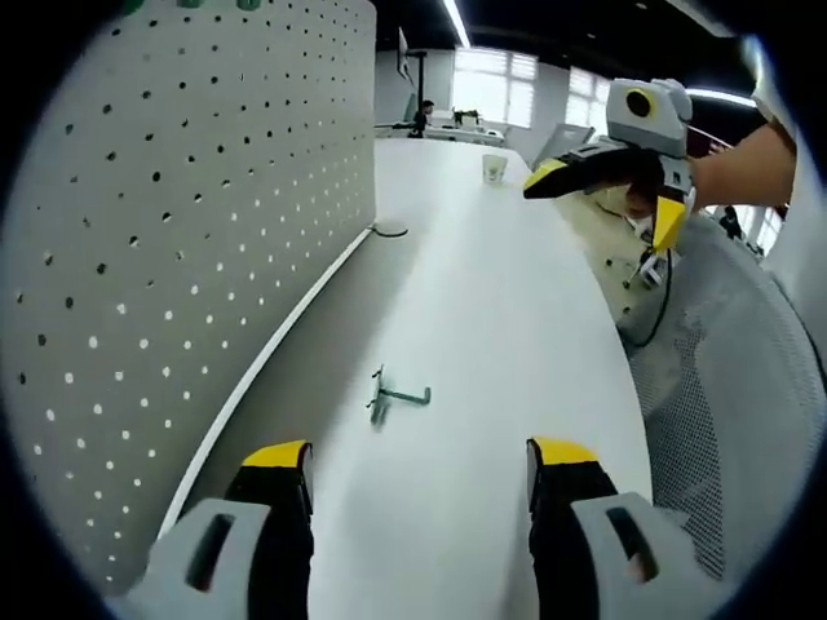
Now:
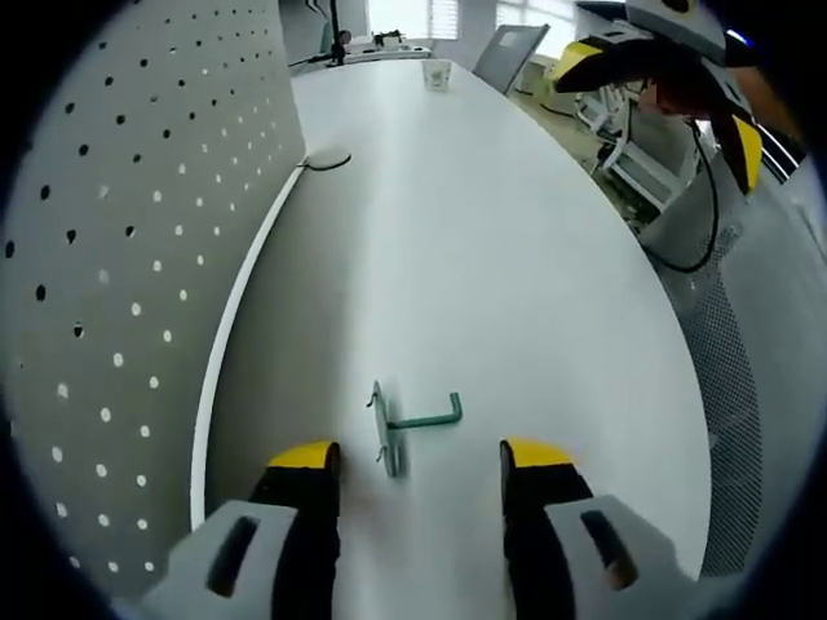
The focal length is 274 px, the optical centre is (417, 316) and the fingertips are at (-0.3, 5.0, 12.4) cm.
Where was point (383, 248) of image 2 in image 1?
[412, 300]
